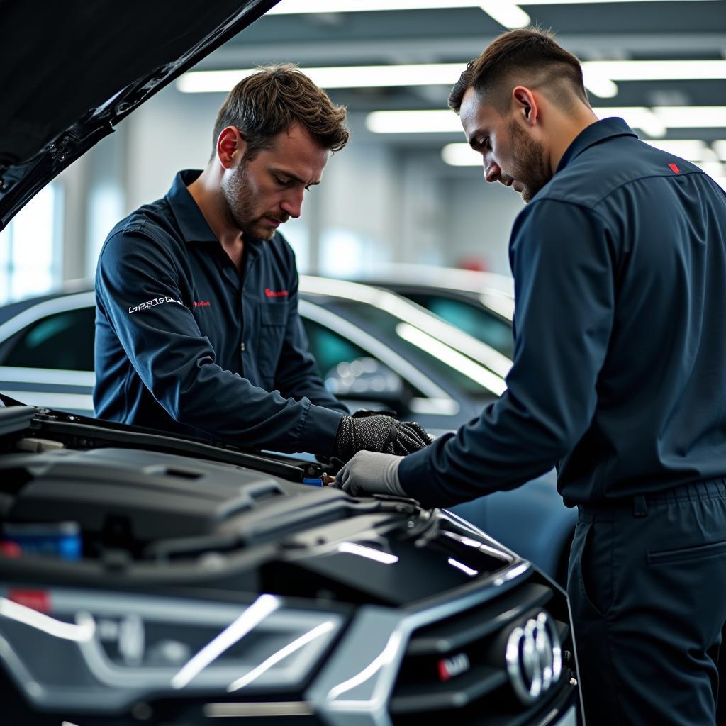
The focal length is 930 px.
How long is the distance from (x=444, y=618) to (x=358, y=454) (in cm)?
55

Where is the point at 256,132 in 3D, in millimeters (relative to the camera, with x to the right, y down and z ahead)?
(-256, -553, 2225)

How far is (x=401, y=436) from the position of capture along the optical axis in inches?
76.8

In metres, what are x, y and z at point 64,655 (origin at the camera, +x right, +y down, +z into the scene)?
(-0.32, 0.32, 1.00)

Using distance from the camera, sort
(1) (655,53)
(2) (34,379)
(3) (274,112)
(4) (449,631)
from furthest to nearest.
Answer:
1. (1) (655,53)
2. (2) (34,379)
3. (3) (274,112)
4. (4) (449,631)

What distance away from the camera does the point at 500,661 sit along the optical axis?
1.28 m

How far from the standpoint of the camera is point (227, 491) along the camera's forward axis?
1294 mm

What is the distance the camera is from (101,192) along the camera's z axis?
1035 cm

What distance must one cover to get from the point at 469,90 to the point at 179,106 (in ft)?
33.0

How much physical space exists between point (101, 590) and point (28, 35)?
106 cm

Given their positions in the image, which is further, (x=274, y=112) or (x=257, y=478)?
(x=274, y=112)

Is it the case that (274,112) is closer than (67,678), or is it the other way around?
(67,678)

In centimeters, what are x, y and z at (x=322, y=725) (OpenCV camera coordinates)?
(-5, 42, 107)

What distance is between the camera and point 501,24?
8.40 meters

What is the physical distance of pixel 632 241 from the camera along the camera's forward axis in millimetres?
1498

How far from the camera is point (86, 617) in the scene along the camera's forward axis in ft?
3.31

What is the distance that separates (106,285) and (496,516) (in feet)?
5.43

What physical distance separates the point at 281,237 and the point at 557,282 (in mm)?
1320

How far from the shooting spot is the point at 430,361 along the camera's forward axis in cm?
369

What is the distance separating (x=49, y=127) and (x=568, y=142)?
1017 mm

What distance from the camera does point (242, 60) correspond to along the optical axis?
9945 millimetres

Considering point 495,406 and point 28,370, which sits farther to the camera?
point 28,370

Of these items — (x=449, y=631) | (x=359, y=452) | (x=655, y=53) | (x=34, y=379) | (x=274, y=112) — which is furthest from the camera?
(x=655, y=53)
